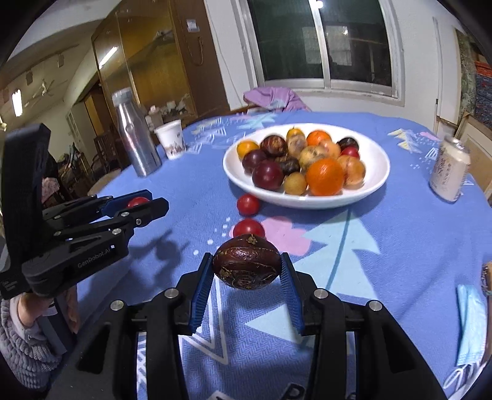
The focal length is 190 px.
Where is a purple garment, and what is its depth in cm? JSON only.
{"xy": [284, 99], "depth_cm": 97.1}
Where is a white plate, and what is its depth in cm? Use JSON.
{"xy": [373, 156], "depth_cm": 24.7}
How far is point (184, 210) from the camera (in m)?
0.269
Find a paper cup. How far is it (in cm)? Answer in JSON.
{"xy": [169, 134], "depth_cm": 40.1}
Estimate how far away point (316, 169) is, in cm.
20.2
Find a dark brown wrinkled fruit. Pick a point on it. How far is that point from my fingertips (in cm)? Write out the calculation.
Where the fingertips would meet: at (248, 262), depth ≈ 12.9 cm
Dark brown wrinkled fruit: at (246, 263), depth ≈ 10.4 cm
Ahead = object depth − fingertip depth = 10.4 − 12.9 = -2.5 cm
Right of the fingertips ≈ -0.1 cm
Down from the fingertips ≈ -0.6 cm
Distance = √(ahead² + right² + down²) = √((-2.5)² + (-0.1)² + (-0.6)²) = 2.6 cm
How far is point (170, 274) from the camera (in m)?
0.188
